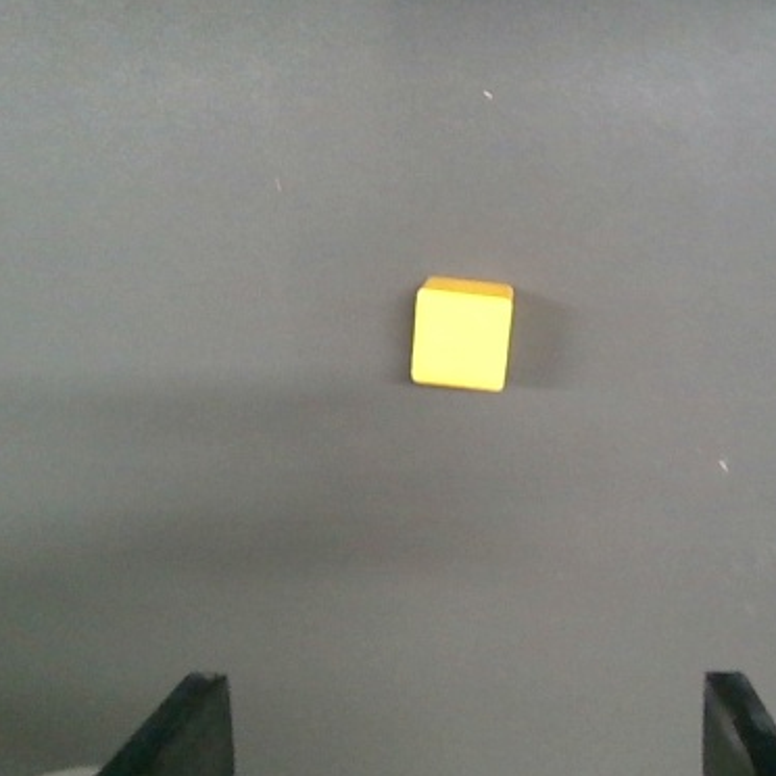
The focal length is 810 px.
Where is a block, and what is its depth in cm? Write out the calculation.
Location: (464, 318)
Opposite edges: (415, 329), (507, 338)
Span in pixels = √((507 − 415)² + (338 − 329)²) = 92 px
Actual span ≈ 4.9 cm
Distance = focal length × actual span ÷ span in pixels = 810 × 4.9 ÷ 92 = 43.1 cm
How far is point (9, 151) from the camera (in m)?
0.455
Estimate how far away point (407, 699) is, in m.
0.550
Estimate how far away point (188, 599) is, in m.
0.532
